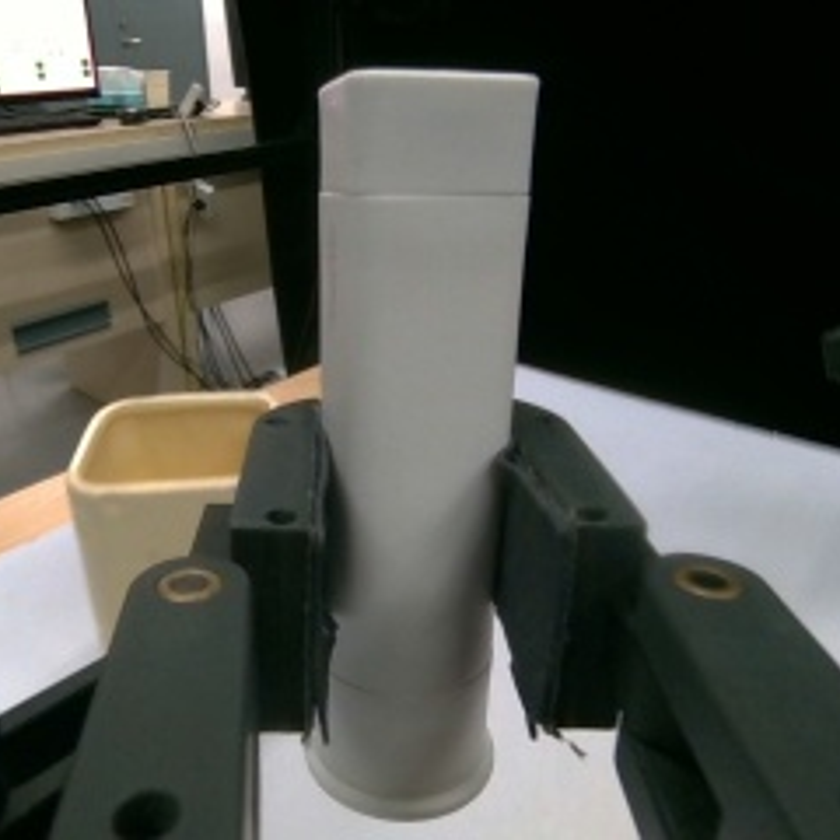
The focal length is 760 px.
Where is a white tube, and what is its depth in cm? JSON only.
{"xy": [425, 131], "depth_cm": 7.9}
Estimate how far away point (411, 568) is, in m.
0.09
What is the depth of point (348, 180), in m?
0.08
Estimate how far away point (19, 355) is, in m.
1.48
